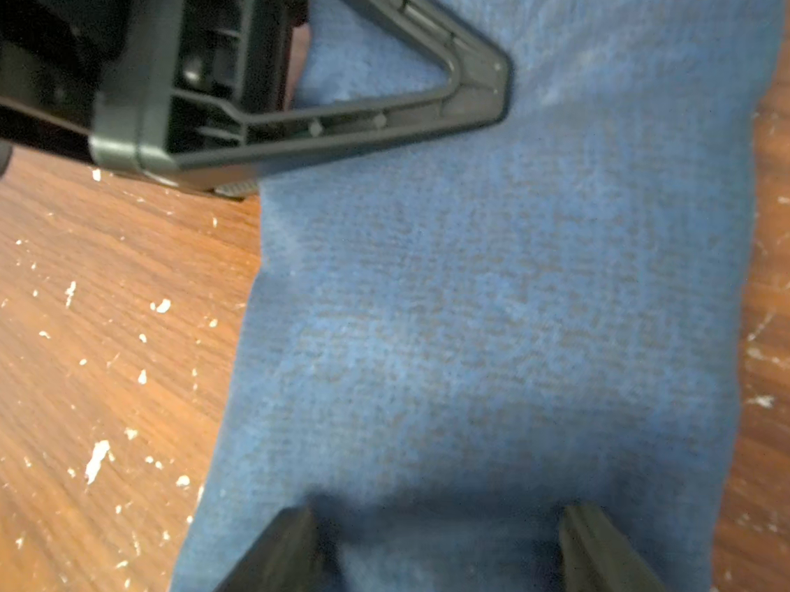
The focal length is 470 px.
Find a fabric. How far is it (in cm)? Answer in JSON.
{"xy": [487, 366], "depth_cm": 9.5}
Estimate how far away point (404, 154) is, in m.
0.120
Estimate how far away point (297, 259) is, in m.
0.120
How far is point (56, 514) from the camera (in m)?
0.178
